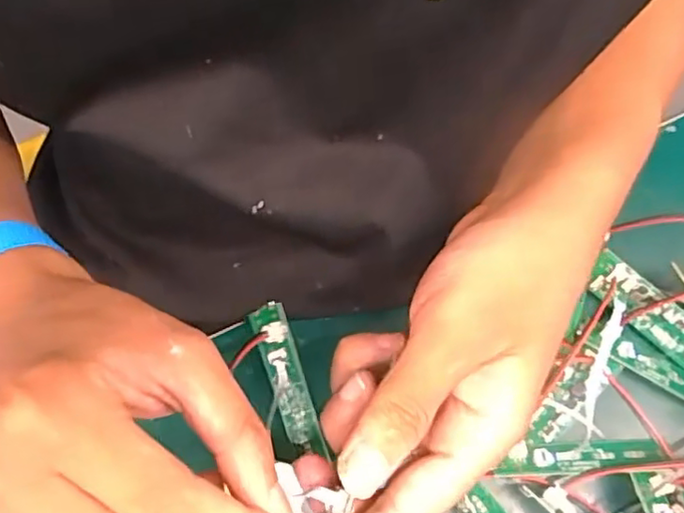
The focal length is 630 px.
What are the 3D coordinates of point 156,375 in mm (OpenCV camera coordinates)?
(-57, 36, 187)

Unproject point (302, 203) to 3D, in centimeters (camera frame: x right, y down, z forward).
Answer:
(-2.0, -2.5, 31.6)

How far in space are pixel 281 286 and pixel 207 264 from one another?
4.7 cm

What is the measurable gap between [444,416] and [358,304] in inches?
5.04

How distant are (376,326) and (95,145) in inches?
7.31

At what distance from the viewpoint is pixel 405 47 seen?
0.28 m

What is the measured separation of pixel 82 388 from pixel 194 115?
6.62 inches

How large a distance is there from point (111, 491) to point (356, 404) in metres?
0.09

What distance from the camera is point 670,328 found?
0.33 m

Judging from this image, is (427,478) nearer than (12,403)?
No

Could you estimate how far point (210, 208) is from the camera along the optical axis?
36.1 cm

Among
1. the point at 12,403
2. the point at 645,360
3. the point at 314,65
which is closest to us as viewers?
the point at 12,403

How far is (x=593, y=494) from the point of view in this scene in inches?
12.23

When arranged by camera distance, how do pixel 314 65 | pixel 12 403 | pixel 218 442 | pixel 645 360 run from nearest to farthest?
pixel 12 403 → pixel 218 442 → pixel 314 65 → pixel 645 360

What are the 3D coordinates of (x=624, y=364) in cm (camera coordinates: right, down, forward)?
(14.5, 5.6, 32.6)

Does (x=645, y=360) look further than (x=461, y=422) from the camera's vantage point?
Yes

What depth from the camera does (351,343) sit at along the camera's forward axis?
23.7cm

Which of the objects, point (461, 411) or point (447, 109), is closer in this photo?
point (461, 411)

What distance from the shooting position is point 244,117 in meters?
0.29

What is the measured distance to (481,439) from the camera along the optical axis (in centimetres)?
19.6

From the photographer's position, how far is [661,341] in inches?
13.06

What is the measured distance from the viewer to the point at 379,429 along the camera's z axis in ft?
0.64
